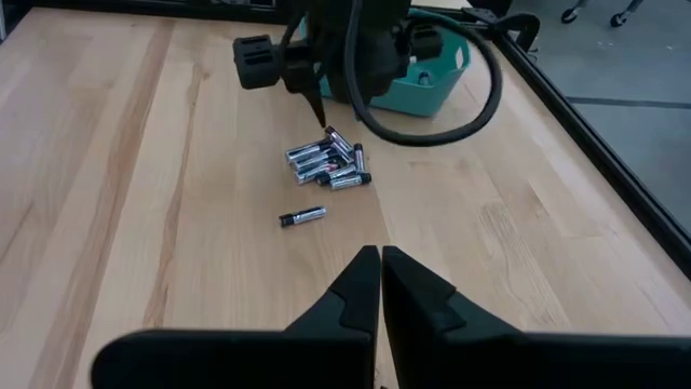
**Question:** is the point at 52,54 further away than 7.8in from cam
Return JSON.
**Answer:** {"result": true}

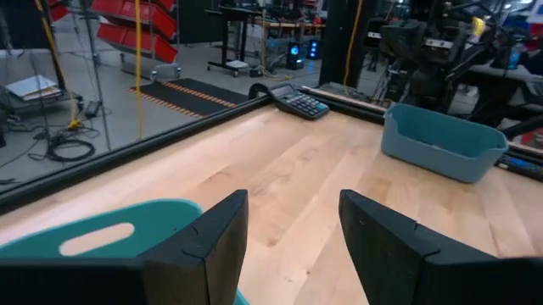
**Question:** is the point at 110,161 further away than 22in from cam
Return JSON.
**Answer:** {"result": false}

